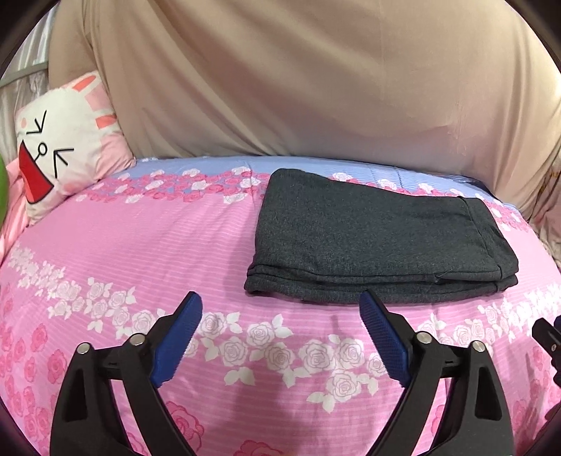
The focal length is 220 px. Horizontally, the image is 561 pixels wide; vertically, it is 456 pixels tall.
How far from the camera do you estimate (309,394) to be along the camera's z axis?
0.116m

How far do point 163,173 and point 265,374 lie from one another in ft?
1.414

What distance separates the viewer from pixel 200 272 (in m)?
0.199

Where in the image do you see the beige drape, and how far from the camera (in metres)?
[281,77], 0.301 metres

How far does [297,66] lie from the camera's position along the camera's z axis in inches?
10.99

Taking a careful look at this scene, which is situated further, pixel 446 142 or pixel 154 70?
pixel 446 142

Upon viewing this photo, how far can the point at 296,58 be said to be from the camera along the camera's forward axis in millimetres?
268

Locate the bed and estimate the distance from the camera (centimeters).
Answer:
[140, 252], 21.6 centimeters

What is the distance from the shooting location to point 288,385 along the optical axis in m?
0.121

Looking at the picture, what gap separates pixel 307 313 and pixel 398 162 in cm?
41.7

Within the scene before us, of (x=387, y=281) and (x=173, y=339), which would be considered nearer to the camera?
(x=173, y=339)

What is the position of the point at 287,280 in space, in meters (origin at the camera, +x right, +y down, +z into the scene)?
(0.005, 0.036, 0.173)

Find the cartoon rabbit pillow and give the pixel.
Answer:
(59, 147)

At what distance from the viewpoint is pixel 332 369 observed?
130mm

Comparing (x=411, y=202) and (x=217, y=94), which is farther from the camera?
(x=217, y=94)

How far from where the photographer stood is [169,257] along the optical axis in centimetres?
21.3

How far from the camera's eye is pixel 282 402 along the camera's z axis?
11.2cm

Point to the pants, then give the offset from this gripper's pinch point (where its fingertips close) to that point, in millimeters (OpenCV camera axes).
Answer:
(379, 242), offset (95, -29, 67)

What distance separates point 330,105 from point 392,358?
0.387 m

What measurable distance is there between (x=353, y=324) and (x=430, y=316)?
3.19 inches

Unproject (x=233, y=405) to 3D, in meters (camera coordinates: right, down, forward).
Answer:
(-0.031, 0.110, 0.108)
